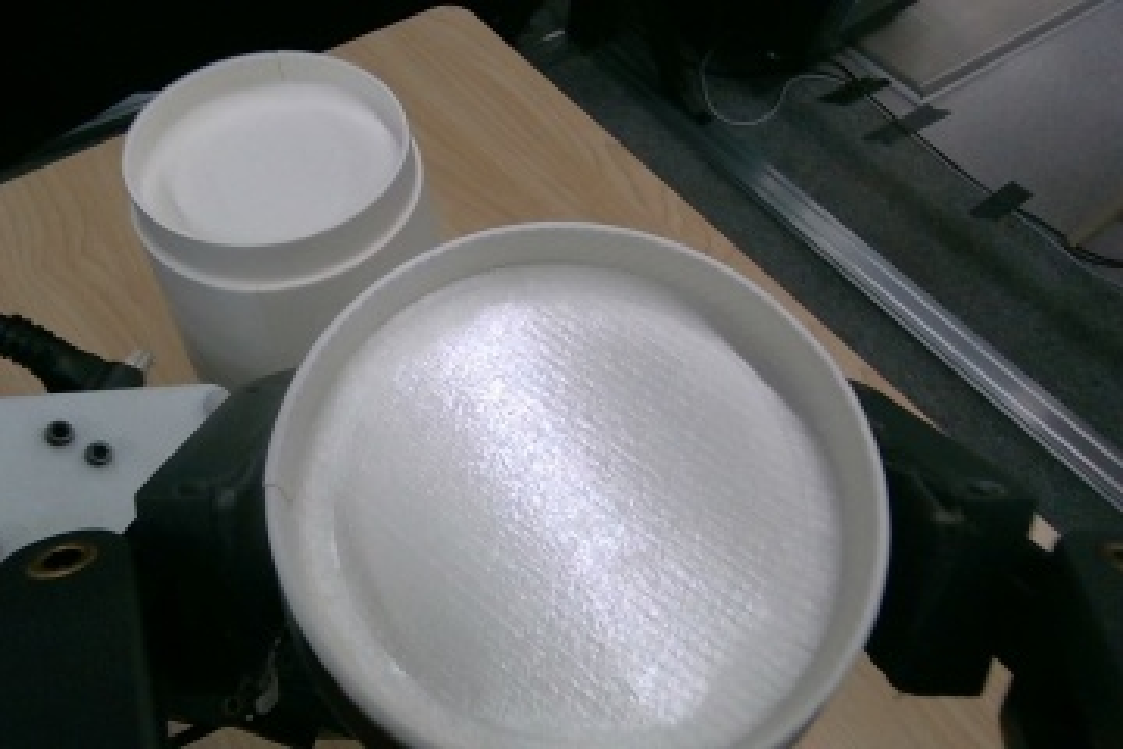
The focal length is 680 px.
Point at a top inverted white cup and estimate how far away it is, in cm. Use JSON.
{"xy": [575, 504], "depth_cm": 7.6}
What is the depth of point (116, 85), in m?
0.566
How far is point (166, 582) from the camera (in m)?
0.070
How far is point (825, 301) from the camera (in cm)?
120.7
